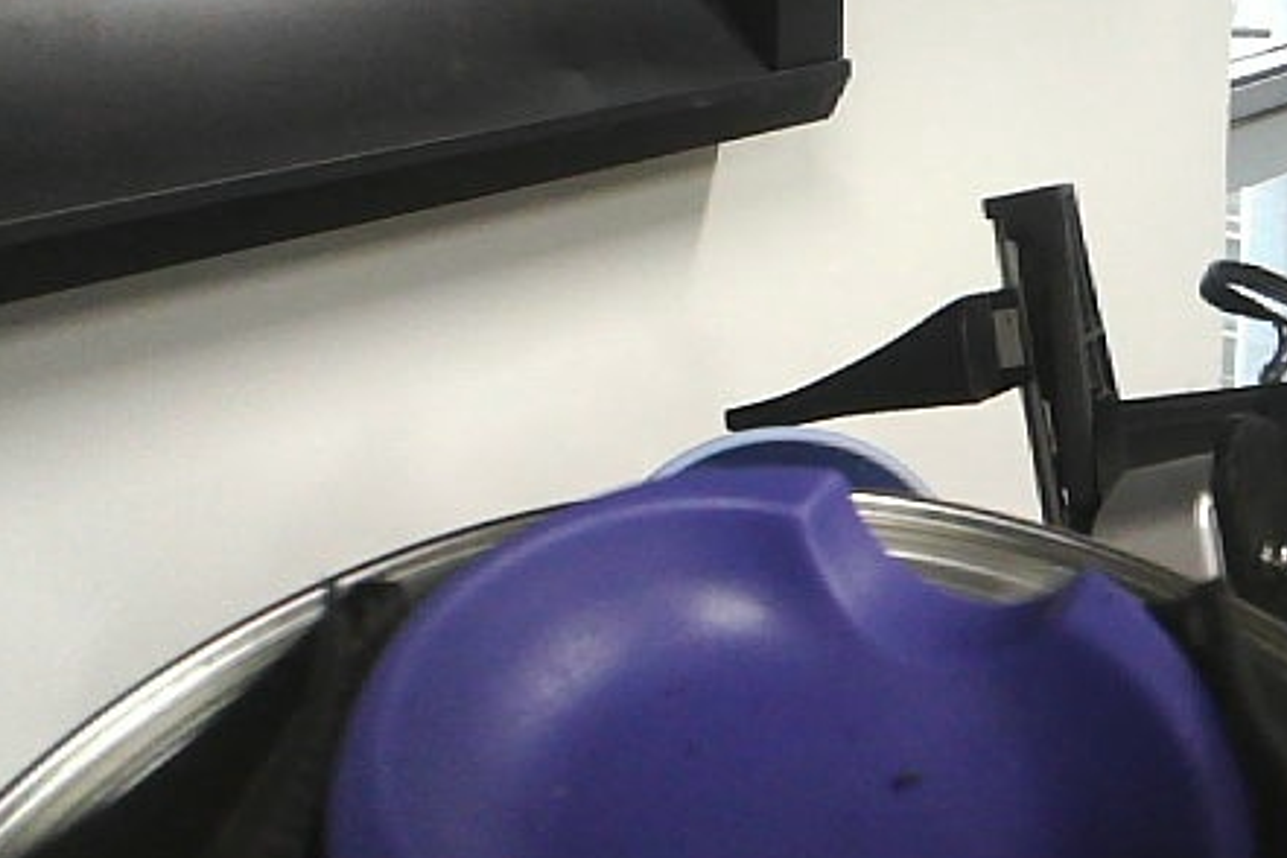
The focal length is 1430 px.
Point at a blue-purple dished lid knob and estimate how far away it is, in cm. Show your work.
Position in the image: (687, 777)
Edge pixels: (342, 755), (1230, 755)
Apparent span = 1230 - 342 = 888 px
Actual span ≈ 5.0 cm
Depth = focal length · actual span / apparent span = 1430 · 5.0 / 888 = 8.1 cm
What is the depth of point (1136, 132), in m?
0.800
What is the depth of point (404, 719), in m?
0.084
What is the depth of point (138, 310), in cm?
45.3
